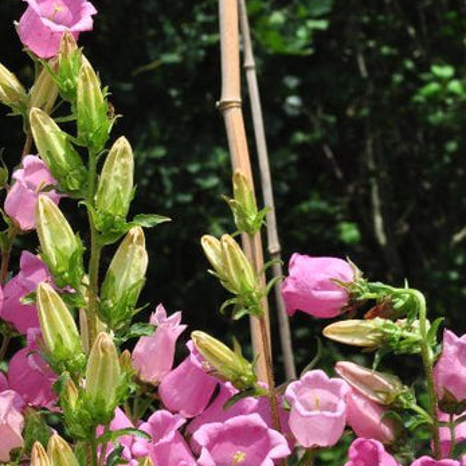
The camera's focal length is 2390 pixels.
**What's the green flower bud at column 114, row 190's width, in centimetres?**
Somewhere near 1.7 centimetres.

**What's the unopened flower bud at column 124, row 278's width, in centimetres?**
Somewhere near 1.9 centimetres.

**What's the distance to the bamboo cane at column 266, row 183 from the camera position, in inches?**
Roughly 58.8 inches.

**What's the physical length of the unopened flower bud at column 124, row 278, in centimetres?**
Around 5.0 centimetres, longest side.

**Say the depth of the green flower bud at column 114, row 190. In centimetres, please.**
Looks like 115.7 centimetres.

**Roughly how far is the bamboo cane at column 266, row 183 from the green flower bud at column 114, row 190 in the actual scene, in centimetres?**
That's roughly 35.2 centimetres.

